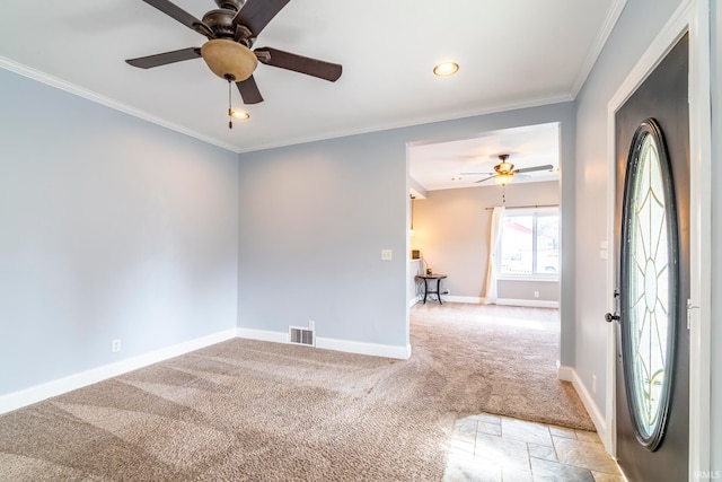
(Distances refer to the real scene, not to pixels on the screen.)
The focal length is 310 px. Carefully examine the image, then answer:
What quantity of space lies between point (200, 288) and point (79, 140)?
186cm

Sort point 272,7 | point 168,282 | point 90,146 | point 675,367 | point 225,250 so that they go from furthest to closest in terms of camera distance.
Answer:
point 225,250, point 168,282, point 90,146, point 272,7, point 675,367

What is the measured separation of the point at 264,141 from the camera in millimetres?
3973

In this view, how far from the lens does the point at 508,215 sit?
22.0 feet

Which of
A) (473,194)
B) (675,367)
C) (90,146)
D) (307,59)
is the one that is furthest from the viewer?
(473,194)

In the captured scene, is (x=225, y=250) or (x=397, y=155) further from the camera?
(x=225, y=250)

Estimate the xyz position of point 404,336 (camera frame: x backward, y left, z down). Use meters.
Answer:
(-3.40, -0.48, 1.06)

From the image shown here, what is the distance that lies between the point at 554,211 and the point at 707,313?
20.4 feet

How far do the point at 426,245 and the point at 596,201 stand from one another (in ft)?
17.0

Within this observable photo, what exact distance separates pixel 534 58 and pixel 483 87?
0.45 m

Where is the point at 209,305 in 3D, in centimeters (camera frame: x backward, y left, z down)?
(-386, 190, 80)

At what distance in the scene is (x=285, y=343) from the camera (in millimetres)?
3928

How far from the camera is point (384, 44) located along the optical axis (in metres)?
2.08

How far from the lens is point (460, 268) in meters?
7.00

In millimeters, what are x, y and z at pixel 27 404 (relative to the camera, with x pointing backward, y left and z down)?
(-2348, 2533, 1243)

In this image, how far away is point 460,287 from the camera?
700cm

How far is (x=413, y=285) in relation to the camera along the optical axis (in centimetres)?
703

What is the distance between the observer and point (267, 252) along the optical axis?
13.5 feet

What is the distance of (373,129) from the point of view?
138 inches

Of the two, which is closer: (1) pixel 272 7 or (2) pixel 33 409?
(1) pixel 272 7

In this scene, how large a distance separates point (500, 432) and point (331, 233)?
2.54m

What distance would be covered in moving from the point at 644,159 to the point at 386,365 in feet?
8.72

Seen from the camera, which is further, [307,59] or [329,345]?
[329,345]
